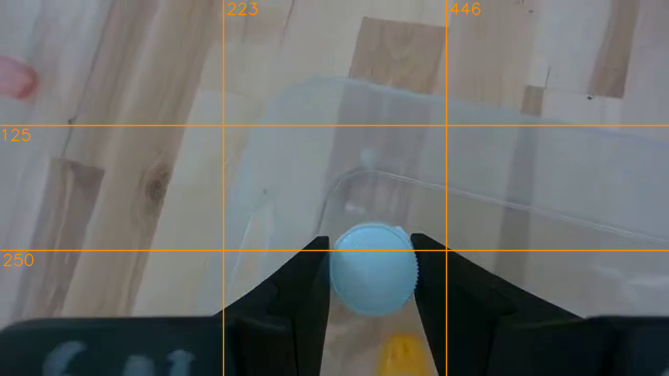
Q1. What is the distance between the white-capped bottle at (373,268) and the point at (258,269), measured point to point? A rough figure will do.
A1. ~101 mm

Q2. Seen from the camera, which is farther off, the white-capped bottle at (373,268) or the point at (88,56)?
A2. The point at (88,56)

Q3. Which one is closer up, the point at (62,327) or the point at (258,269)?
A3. The point at (62,327)

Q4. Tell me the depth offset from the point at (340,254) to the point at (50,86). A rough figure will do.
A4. ~122 mm

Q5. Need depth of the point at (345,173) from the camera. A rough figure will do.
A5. ~178 mm

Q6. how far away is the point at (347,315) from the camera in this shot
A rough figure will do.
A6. ~167 mm

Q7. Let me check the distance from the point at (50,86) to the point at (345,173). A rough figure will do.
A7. ~203 mm

